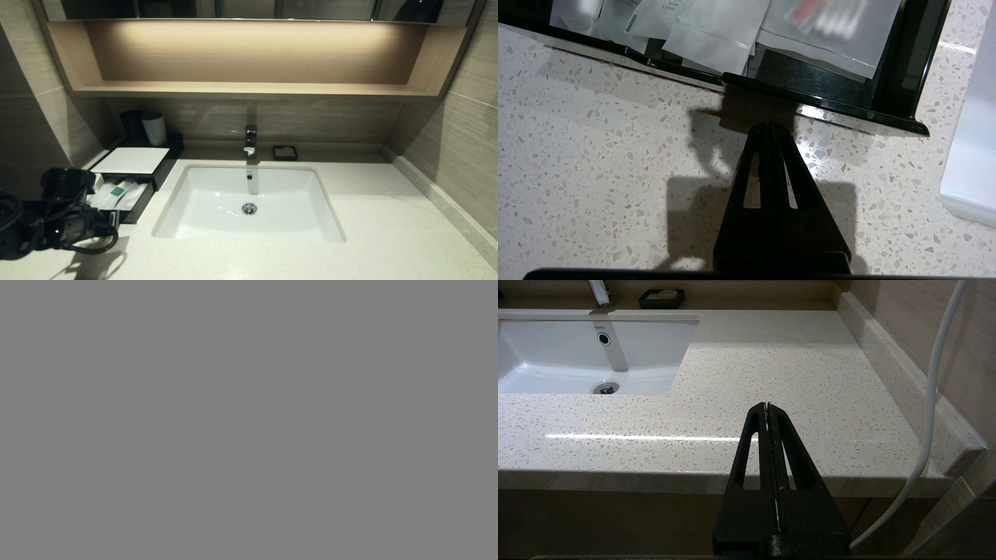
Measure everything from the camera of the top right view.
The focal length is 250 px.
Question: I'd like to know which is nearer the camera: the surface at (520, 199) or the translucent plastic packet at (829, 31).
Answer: translucent plastic packet at (829, 31)

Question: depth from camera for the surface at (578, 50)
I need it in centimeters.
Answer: 14.2

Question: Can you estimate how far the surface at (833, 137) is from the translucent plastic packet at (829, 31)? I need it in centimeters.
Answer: 5.9

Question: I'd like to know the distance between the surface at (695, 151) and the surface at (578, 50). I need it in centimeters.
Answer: 8.7

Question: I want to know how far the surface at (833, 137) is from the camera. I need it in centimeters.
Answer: 15.0

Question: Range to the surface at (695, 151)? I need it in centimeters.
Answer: 15.7

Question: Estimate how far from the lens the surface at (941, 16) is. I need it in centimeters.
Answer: 10.1

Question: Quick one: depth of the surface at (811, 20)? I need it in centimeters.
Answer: 13.3

